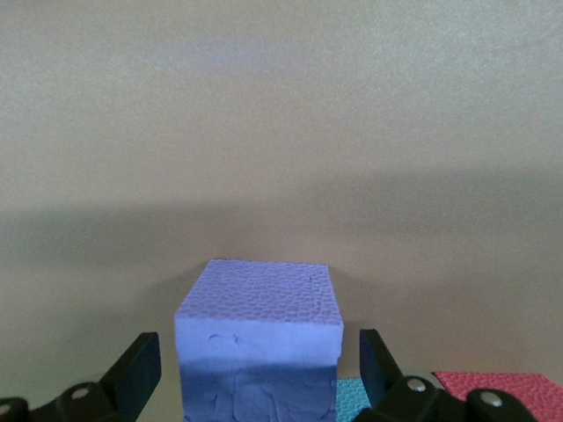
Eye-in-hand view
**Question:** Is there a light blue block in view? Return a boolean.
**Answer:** True

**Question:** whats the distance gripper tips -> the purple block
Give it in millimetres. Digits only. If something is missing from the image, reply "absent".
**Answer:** 44

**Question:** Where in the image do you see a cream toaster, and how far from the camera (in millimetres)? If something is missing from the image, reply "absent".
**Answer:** absent

